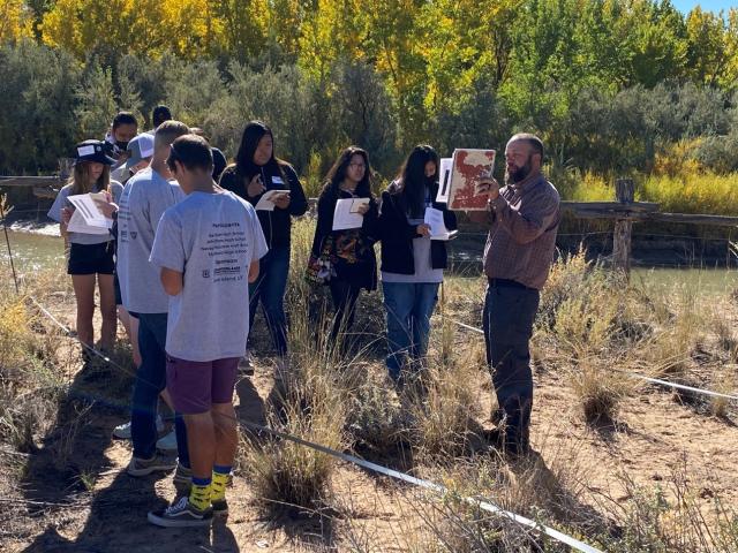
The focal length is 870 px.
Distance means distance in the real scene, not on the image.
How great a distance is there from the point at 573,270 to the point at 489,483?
16.2 ft

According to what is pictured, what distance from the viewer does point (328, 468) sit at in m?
4.18

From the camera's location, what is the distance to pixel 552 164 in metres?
20.4

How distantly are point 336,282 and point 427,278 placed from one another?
2.30 ft

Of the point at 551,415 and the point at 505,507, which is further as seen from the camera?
the point at 551,415

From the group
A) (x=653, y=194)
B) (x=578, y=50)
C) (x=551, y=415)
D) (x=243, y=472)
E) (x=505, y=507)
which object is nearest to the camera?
(x=505, y=507)

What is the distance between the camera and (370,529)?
12.6ft

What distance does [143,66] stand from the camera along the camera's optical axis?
1041 inches

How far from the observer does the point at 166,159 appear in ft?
13.9

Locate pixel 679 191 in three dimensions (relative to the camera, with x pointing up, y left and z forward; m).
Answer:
(1.83, -6.71, 18.77)

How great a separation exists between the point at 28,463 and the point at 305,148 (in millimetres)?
16882

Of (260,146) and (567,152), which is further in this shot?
(567,152)

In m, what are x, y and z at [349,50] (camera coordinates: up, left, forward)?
(6.42, 0.54, 24.61)

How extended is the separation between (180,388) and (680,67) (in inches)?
1528

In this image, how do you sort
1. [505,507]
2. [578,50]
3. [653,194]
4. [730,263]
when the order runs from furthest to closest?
[578,50]
[653,194]
[730,263]
[505,507]

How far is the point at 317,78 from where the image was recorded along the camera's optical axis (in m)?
22.1

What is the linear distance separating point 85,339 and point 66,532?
2500mm

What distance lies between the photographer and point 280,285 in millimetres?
6176

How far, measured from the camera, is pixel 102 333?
6363mm

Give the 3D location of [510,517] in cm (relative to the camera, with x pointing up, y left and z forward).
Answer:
(-87, -51, 311)

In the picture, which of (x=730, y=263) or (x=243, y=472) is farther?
(x=730, y=263)

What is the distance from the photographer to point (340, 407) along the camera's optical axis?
4.52 metres

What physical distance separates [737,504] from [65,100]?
22.3m
